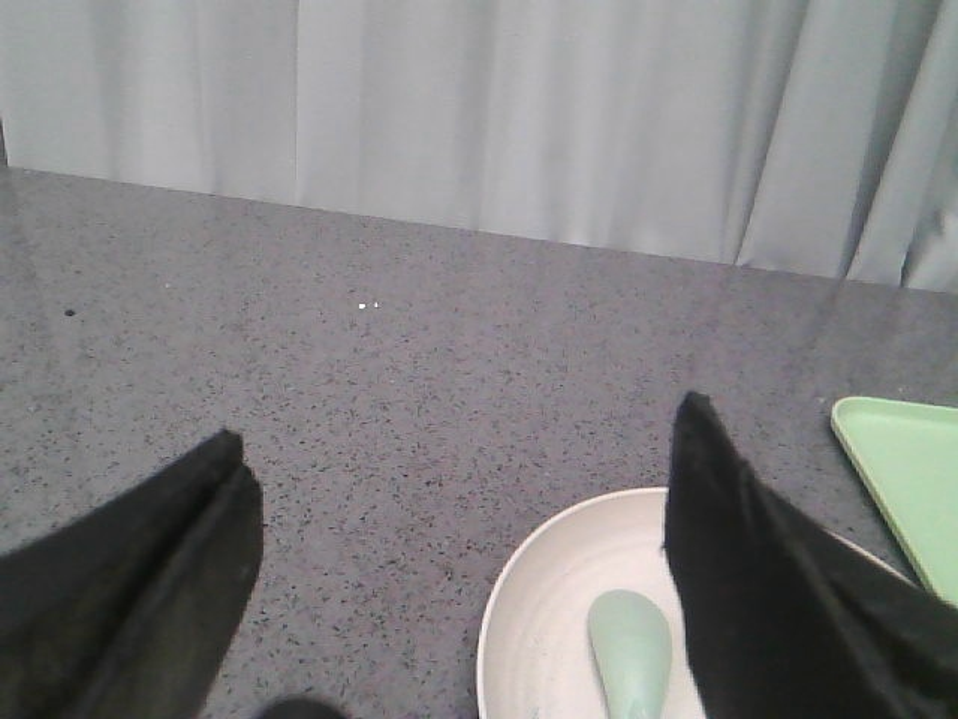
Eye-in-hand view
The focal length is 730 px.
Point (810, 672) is 22.1 cm above the work surface.
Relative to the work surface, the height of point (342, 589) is 0.0 cm.
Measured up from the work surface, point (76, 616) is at 22.5 cm.
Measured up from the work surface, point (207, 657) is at 20.0 cm.
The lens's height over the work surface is 28.6 cm.
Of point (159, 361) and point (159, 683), point (159, 683) is higher.
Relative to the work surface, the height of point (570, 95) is 14.1 cm.
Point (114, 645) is 21.8 cm above the work surface.
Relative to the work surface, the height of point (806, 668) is 22.0 cm.
